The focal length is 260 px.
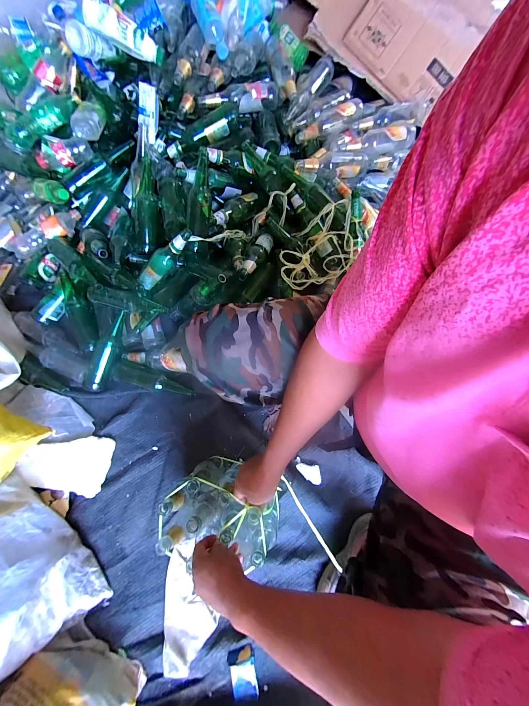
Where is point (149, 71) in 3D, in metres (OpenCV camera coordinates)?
(-0.354, -0.866, 0.807)

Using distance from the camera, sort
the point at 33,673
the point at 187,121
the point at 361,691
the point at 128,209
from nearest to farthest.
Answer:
the point at 361,691 → the point at 33,673 → the point at 187,121 → the point at 128,209

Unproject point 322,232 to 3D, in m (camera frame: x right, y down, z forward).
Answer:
(0.180, -0.371, 0.806)

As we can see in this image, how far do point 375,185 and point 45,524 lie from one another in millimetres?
1412

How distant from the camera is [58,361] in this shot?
0.845m

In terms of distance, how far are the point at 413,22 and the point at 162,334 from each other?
1307mm

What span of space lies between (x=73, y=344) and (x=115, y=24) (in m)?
0.882

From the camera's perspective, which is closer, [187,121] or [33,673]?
[33,673]

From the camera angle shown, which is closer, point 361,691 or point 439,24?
point 361,691

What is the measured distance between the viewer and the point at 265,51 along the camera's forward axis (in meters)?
0.856

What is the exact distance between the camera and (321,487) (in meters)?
0.771

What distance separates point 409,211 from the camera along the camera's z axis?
181 mm

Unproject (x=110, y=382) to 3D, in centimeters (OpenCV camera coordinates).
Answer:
(-49.2, 9.4, 83.5)

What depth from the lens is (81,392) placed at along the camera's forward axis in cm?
83.6

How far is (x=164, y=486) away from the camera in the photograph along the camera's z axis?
30.33 inches

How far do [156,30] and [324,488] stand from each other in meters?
1.404

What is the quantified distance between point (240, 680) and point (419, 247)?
1016 mm

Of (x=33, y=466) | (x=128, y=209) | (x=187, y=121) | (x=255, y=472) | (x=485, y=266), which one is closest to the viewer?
(x=485, y=266)

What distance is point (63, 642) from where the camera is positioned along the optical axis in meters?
0.648

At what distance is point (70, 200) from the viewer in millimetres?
852

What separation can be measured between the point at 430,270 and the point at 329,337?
141mm

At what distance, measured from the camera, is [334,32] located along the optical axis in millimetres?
849

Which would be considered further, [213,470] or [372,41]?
[372,41]
